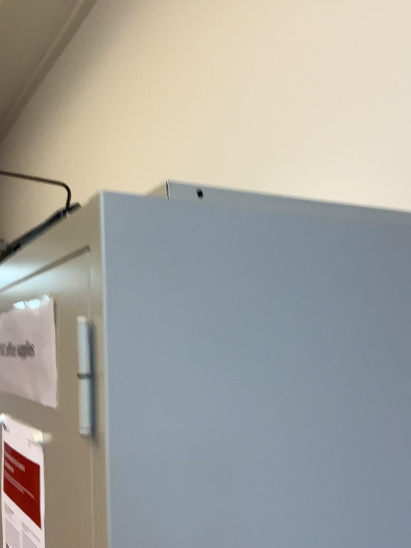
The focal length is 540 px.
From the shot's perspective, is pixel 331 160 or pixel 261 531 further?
pixel 331 160

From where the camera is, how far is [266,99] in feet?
3.61

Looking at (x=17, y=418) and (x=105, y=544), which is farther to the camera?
(x=17, y=418)

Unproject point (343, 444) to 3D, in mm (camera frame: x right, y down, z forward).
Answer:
(134, 165, 519)

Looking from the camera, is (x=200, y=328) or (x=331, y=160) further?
(x=331, y=160)

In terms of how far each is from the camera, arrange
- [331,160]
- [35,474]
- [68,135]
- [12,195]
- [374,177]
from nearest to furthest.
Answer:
[35,474] → [374,177] → [331,160] → [68,135] → [12,195]

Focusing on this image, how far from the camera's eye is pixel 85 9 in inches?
81.0

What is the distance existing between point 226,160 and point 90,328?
32.8 inches

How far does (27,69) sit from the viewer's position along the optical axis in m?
2.57

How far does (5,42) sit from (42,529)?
2.29m

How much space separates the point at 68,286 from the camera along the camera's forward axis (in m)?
0.50

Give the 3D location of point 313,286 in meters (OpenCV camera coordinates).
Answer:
(0.11, 0.01, 0.52)

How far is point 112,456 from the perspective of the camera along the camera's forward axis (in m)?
0.41

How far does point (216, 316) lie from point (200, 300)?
2cm

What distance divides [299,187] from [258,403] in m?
0.61

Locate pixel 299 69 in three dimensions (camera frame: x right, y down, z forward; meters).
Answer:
(0.18, -0.38, 1.01)

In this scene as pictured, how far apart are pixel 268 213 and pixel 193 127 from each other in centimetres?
90

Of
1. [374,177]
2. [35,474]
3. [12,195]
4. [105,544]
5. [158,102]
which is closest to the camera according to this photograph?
[105,544]

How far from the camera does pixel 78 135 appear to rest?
213 cm

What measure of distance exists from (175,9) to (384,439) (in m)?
1.28

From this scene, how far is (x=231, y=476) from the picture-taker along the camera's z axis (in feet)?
1.48

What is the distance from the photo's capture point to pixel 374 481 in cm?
53

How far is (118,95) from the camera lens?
1778 mm
